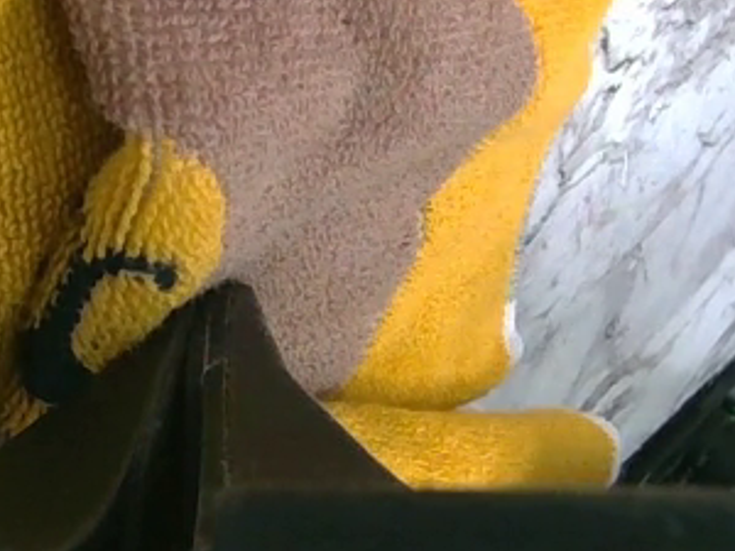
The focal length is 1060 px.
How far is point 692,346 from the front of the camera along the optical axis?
509 millimetres

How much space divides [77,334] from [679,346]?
15.86 inches

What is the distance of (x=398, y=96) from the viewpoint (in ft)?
0.44

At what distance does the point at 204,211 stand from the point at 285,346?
47 millimetres

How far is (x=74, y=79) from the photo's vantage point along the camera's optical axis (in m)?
0.10

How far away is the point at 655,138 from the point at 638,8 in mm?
66

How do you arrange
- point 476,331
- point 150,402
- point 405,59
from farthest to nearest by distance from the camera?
1. point 476,331
2. point 405,59
3. point 150,402

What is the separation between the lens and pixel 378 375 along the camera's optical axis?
18.2cm

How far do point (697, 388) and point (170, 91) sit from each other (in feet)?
1.70

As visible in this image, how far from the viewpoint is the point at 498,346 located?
0.703ft

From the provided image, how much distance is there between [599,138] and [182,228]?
17.2 centimetres

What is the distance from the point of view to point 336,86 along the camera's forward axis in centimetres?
12.6

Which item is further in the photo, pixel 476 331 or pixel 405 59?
pixel 476 331

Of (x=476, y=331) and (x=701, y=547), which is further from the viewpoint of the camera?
(x=476, y=331)

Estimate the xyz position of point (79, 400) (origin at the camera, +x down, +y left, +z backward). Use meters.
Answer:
(0.012, 0.027, -0.098)

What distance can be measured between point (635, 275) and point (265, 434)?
28.6 centimetres

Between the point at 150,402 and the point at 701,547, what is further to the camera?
the point at 150,402

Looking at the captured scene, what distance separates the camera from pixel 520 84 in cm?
15.5

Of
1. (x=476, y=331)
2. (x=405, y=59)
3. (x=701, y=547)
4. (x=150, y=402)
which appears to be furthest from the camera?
(x=476, y=331)

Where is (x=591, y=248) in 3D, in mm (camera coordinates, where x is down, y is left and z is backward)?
(-8, -61, -305)

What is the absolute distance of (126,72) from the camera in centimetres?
10.1

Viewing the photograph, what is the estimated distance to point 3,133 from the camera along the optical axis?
3.96 inches

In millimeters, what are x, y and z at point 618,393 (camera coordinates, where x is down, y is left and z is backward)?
(44, -95, -429)
